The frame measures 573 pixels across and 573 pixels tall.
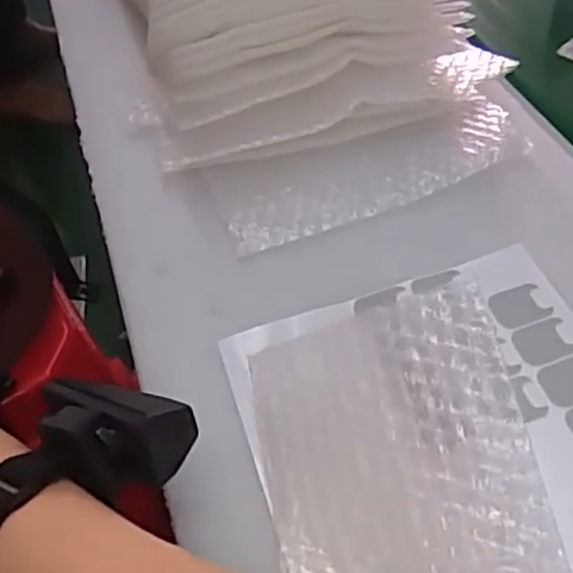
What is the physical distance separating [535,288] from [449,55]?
185 millimetres

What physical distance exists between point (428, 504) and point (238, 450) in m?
0.106

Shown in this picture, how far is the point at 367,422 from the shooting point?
0.329m

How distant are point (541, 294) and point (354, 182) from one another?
0.140 meters

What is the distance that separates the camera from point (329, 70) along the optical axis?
47.2cm

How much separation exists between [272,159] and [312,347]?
0.580ft

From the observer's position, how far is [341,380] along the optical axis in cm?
34.1

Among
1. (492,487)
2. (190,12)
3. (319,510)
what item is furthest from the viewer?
(190,12)

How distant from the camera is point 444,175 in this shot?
0.463 m

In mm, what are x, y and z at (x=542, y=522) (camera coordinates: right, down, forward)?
(102, 92, 285)

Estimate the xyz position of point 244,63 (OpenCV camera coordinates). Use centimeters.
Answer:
(-2.7, -14.9, 46.3)

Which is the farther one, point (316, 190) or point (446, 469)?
point (316, 190)

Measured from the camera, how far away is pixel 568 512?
0.337 metres

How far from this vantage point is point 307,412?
34.7cm

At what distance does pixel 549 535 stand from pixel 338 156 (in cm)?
28.3

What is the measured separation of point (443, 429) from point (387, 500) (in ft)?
0.129

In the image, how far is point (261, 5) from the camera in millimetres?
455

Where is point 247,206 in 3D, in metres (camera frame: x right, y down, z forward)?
(-0.025, -0.052, 0.456)

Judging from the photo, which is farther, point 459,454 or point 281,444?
point 281,444

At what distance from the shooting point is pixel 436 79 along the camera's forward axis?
1.569ft

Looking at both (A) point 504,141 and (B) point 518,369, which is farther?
(A) point 504,141

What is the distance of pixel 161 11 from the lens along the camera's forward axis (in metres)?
0.466

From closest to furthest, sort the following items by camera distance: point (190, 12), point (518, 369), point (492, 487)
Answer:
point (492, 487) → point (518, 369) → point (190, 12)
